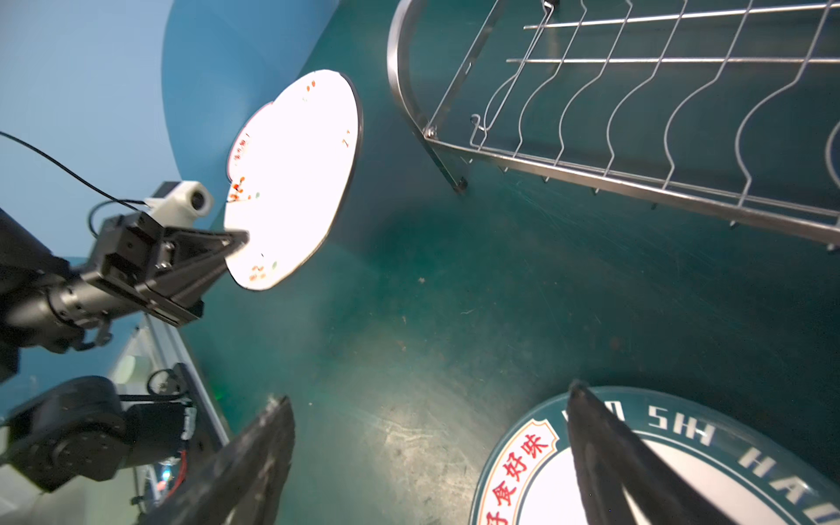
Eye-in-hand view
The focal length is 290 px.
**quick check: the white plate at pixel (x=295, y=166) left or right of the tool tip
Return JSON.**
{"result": "left"}

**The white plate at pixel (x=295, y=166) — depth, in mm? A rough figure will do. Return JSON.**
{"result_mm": 286}

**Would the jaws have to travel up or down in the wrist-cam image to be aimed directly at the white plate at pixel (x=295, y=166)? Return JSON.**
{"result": "up"}

